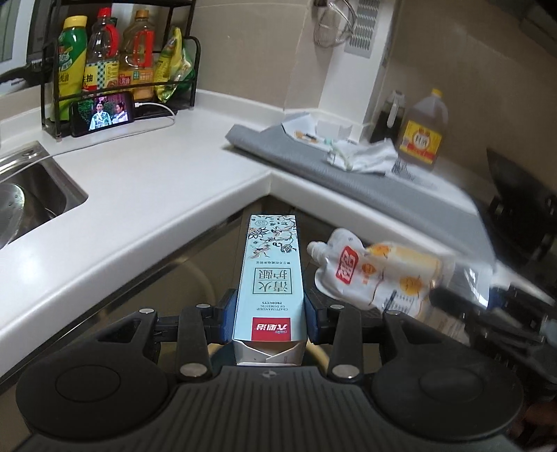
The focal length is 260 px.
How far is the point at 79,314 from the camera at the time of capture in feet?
0.573

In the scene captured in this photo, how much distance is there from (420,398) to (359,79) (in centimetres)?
79.9

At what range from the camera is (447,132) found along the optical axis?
672 mm

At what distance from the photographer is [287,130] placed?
557 mm

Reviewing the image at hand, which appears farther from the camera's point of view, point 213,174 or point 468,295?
point 213,174

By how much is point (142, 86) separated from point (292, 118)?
384mm

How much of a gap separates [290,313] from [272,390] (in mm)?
78

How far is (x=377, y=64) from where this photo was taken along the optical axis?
1.913ft

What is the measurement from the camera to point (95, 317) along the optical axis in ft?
0.674

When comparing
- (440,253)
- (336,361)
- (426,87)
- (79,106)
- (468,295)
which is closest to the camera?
(336,361)

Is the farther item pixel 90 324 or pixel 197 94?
pixel 197 94

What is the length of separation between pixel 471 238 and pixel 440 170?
521 mm

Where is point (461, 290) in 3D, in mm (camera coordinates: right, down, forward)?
(153, 46, 163)

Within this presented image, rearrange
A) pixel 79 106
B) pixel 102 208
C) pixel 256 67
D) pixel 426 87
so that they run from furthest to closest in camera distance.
1. pixel 426 87
2. pixel 256 67
3. pixel 79 106
4. pixel 102 208

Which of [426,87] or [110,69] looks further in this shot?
[426,87]

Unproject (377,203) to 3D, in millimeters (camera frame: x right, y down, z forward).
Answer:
(153, -43, 349)

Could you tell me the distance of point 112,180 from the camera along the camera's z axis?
0.293 metres

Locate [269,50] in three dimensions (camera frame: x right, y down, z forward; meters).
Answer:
(-0.003, -0.441, 0.513)

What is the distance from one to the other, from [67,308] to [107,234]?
0.271 feet

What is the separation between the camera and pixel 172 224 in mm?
251

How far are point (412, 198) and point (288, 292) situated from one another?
1.267ft

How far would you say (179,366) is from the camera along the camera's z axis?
6.1 centimetres

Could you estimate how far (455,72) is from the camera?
55.6cm
